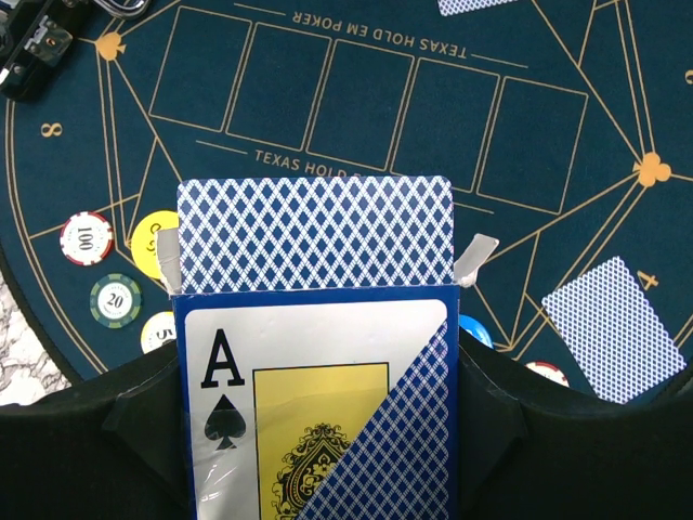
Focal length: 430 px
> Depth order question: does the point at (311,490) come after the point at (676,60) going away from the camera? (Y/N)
N
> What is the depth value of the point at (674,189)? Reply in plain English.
Measured from the camera, the point at (674,189) is 11.4 in away.
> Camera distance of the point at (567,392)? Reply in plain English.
The distance from the camera to the point at (567,392) is 3.1 in.
